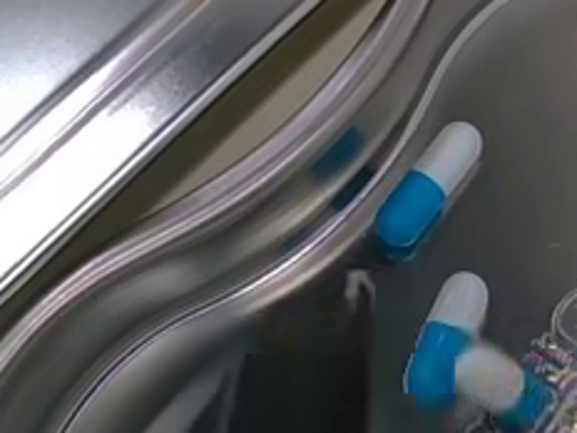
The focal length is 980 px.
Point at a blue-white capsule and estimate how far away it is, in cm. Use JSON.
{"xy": [456, 314], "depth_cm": 14.5}
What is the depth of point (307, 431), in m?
0.072
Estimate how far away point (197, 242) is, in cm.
13.4
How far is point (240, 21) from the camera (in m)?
0.144
